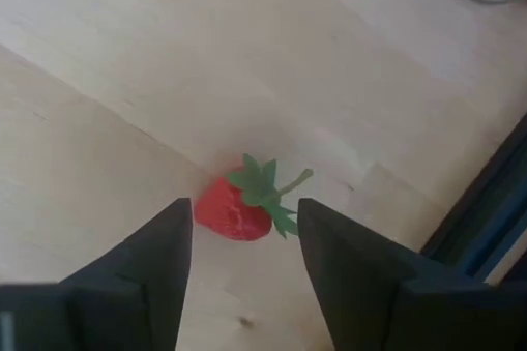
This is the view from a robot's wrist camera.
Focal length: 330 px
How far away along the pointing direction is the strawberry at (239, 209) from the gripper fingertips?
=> Approx. 0.031 metres.
